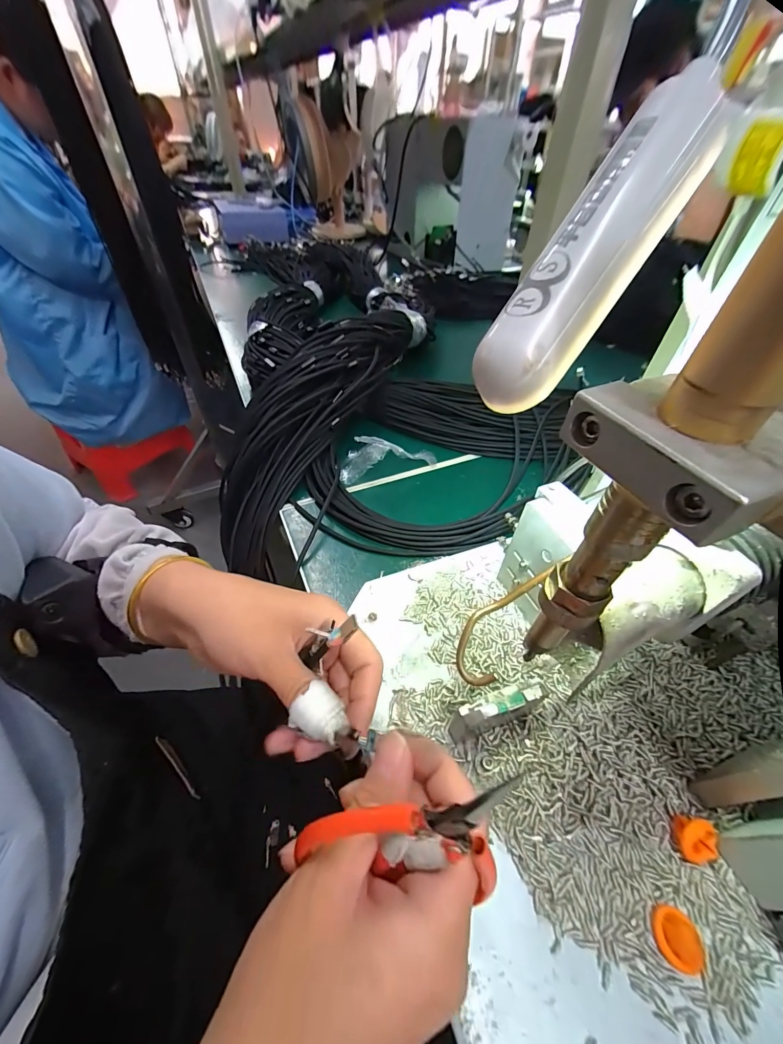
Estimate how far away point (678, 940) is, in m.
0.160
